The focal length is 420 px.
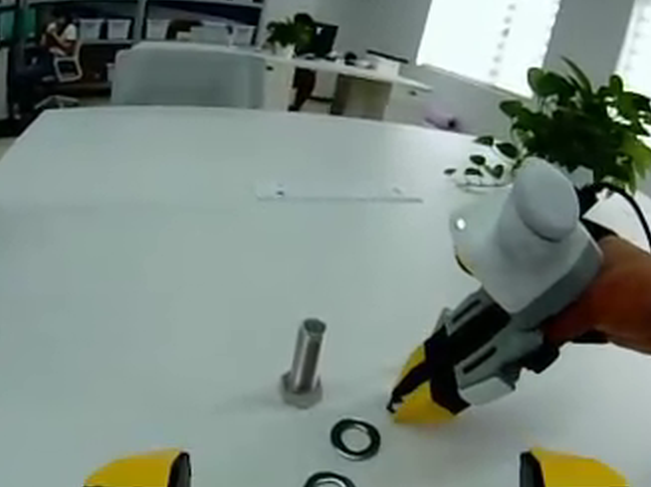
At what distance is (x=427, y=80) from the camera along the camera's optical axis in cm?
388.5

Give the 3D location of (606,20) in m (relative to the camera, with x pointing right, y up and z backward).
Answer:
(1.840, 1.546, -2.081)

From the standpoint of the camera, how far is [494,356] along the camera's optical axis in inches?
9.46

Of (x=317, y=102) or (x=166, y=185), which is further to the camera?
(x=317, y=102)

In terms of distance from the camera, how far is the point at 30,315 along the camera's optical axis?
1.023 ft

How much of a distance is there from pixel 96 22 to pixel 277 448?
15.846ft

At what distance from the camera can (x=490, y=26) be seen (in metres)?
3.16

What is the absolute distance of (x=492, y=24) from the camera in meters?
3.13

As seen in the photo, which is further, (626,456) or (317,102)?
(317,102)

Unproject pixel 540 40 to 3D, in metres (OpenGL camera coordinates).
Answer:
(1.633, 1.612, -2.703)

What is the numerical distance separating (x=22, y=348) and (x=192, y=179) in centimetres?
40.0

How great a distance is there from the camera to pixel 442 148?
1185 millimetres

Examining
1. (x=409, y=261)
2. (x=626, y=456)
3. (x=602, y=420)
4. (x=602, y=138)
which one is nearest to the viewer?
(x=626, y=456)

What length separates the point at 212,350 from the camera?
330 millimetres

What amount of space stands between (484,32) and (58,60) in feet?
13.51

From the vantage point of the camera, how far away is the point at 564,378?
37.1cm

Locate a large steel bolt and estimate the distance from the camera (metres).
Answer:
(305, 362), 0.285 metres

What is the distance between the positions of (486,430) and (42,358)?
367 millimetres
